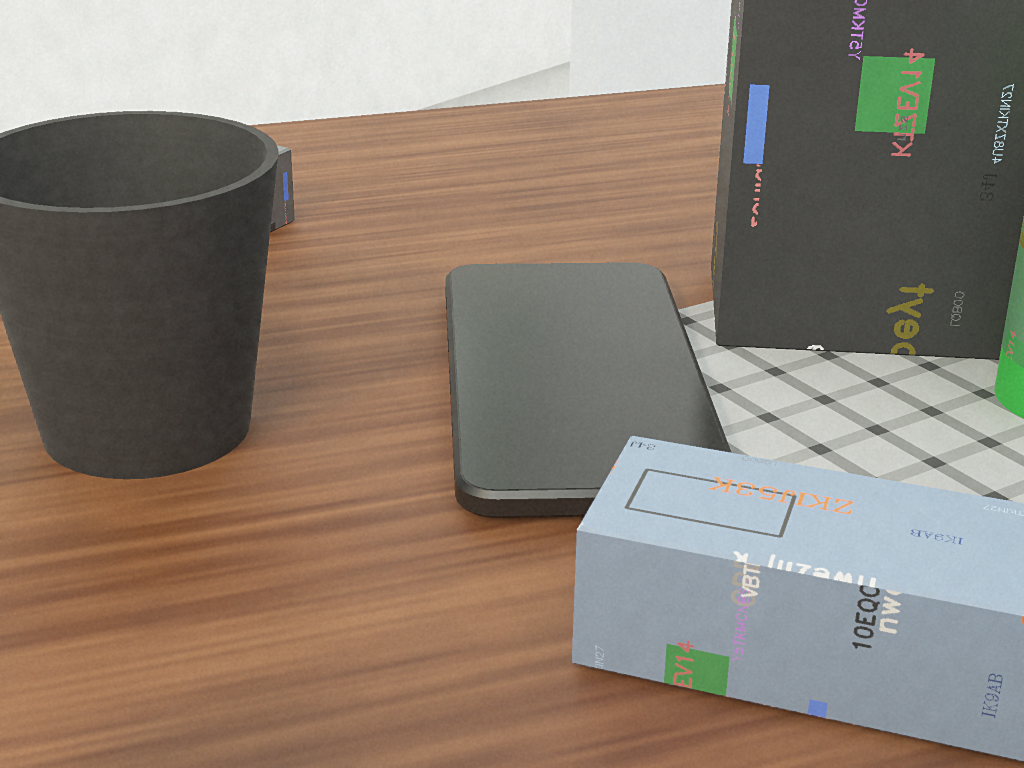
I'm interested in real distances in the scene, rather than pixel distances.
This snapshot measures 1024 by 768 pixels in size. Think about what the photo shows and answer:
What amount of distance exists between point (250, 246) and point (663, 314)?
0.148m

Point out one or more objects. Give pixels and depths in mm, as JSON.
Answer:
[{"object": "phone", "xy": [564, 381], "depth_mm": 446}]

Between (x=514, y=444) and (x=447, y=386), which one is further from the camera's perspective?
(x=447, y=386)

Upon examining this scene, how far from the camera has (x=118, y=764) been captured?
0.310 meters

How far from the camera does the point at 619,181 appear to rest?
62.9 centimetres

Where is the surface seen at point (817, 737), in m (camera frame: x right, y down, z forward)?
(0.063, 0.073, 0.321)

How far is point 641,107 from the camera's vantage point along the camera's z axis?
72.3cm

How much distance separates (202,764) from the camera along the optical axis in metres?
0.311

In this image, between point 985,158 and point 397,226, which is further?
point 397,226

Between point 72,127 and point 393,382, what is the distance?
11.7cm

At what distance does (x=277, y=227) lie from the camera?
1.885 ft

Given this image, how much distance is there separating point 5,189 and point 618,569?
204mm

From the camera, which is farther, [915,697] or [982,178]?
[982,178]

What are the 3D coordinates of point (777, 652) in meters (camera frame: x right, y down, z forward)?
(0.055, 0.056, 0.321)

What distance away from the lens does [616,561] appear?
32.4 cm

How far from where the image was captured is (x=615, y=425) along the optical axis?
16.61 inches

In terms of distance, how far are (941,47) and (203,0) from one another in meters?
3.052

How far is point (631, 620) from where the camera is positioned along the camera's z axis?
329mm
